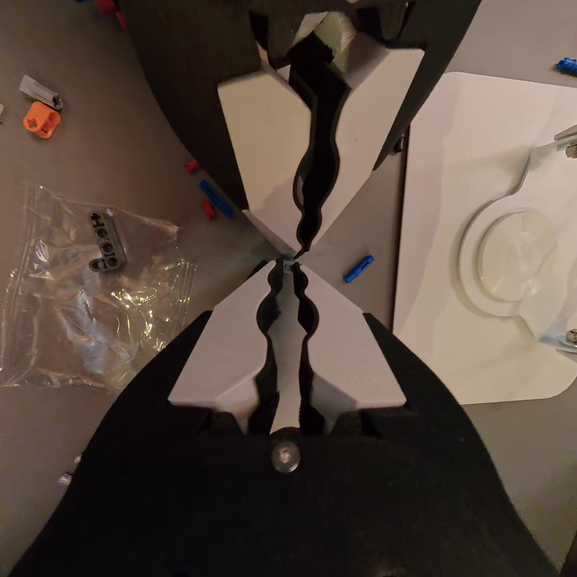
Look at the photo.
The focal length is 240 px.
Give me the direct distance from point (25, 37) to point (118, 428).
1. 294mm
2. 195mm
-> 2
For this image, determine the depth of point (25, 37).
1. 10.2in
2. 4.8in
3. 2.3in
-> 2
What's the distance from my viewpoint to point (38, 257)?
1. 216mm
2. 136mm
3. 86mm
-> 2
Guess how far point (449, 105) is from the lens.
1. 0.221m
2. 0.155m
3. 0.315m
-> 2
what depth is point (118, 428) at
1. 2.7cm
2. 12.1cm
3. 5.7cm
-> 3
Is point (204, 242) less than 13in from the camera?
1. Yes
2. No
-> 1
